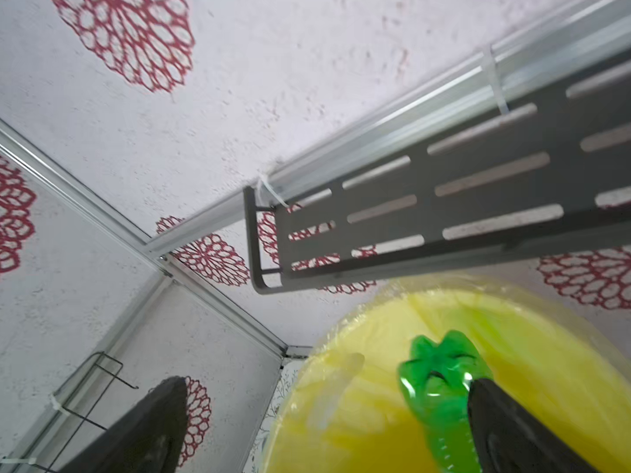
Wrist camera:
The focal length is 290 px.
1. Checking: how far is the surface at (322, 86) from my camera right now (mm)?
262 millimeters.
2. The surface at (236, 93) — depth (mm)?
303 millimeters.
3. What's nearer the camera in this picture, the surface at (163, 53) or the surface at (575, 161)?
The surface at (575, 161).
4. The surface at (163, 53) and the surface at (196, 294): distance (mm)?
532 millimeters.
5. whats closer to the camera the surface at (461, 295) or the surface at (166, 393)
The surface at (166, 393).
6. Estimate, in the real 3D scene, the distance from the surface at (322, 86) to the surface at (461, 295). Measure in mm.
207 millimeters.
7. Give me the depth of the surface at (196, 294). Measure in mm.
719 millimeters.
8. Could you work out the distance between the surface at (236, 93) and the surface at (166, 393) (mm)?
284 millimeters.
